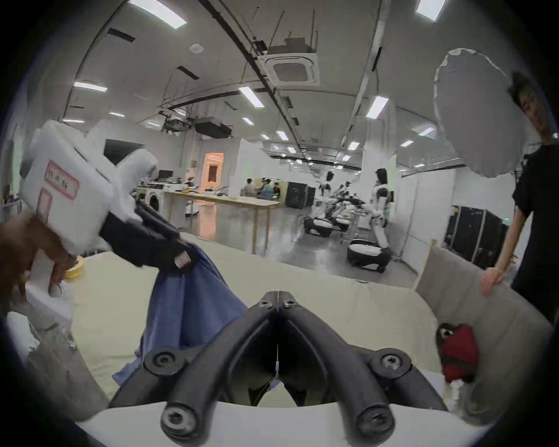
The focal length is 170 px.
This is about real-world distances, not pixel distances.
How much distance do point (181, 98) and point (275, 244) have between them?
6545 mm

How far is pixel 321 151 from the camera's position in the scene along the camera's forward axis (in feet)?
25.377

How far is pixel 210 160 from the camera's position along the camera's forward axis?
719.3 cm

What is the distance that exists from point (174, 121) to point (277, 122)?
4790mm

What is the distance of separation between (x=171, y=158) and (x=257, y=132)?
14.608 ft

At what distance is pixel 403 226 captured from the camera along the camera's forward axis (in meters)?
2.851

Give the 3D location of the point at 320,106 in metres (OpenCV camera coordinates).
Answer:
(1.764, -5.058, 5.808)

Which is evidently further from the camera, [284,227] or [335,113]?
[335,113]

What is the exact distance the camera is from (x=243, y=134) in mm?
7382

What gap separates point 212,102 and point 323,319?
27.885 feet

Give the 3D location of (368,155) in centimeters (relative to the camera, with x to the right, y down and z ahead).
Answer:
(311.0, -240.6, 496.2)

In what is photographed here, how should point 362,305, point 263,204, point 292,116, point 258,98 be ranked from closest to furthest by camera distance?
point 362,305 < point 263,204 < point 258,98 < point 292,116

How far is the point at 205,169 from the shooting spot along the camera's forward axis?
7284mm

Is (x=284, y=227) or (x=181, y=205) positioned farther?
(x=284, y=227)

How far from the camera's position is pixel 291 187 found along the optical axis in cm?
767.9

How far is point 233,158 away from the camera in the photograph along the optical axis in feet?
22.570

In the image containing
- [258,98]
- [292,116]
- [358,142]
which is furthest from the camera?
[292,116]

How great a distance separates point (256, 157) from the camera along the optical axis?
7.749 m

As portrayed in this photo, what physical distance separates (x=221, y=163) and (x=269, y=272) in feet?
24.289

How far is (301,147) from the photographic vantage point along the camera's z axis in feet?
25.502

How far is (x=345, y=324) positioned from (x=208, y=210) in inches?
217.63

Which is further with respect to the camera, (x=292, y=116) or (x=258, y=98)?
(x=292, y=116)

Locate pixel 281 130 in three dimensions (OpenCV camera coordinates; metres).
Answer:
(0.092, -4.282, 6.808)
